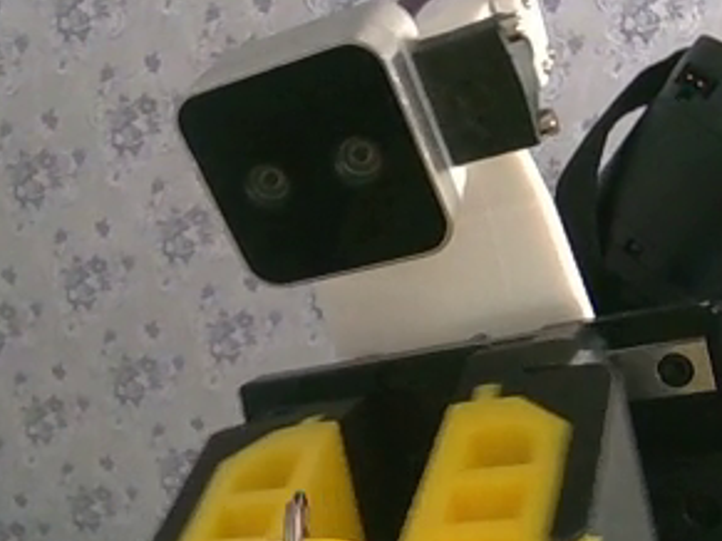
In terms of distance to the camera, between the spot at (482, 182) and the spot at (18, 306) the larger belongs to the spot at (18, 306).
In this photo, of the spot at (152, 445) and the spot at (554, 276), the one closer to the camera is the spot at (554, 276).
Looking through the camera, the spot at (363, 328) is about 19.1 centimetres away.
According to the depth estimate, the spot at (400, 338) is 18.8 centimetres from the camera.
